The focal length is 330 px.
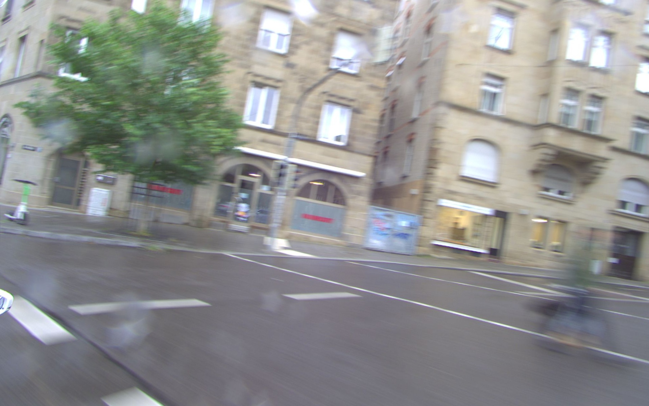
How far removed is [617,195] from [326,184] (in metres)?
16.3

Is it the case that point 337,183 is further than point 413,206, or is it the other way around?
point 413,206

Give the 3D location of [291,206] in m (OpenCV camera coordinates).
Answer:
(-1.62, -0.24, 15.67)

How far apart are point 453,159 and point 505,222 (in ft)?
14.6

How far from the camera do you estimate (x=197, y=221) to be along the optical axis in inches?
582

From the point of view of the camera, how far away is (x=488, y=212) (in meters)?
17.2

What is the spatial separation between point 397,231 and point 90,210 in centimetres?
1367

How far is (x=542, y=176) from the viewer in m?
17.9

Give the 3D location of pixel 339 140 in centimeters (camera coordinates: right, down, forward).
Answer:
(65, -339, 1642)

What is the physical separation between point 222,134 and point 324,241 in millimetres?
7820

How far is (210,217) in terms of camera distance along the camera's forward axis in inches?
592

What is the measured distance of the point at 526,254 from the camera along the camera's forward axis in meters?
17.8

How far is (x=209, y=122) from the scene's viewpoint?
29.6 feet

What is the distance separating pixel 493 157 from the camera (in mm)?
17626

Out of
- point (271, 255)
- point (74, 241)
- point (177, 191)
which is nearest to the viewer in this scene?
point (74, 241)

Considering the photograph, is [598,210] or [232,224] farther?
[598,210]

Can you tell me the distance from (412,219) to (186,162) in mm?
11046

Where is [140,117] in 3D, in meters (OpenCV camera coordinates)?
(-5.32, -2.60, 9.54)

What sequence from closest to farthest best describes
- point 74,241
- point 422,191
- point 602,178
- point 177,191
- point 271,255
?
point 74,241 < point 271,255 < point 177,191 < point 422,191 < point 602,178

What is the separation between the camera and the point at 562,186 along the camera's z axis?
1830cm

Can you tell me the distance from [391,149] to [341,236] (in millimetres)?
9408

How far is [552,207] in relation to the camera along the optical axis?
18043mm

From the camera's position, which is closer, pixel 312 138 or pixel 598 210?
pixel 312 138
